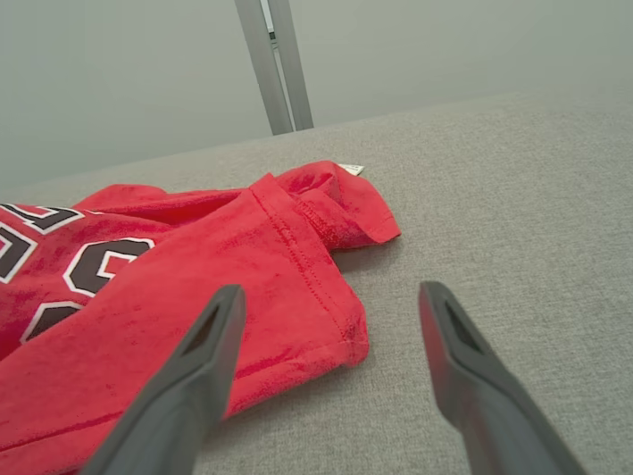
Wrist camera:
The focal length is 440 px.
> Which of these two is further from the camera: pixel x=379, y=454, pixel x=315, y=21?
pixel x=315, y=21
> Which of these two is further from the camera: pixel x=387, y=321, pixel x=179, y=161?
pixel x=179, y=161
> Which of these two is further from the camera: pixel x=188, y=236, pixel x=608, y=13?
pixel x=608, y=13
> What's the depth to pixel x=145, y=332?
20.0 cm
